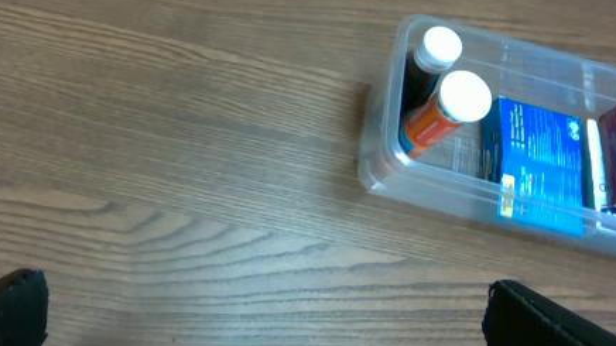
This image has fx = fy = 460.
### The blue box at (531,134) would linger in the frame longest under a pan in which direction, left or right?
Right.

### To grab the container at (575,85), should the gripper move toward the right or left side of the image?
Right.

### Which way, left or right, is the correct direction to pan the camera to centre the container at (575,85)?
Right.

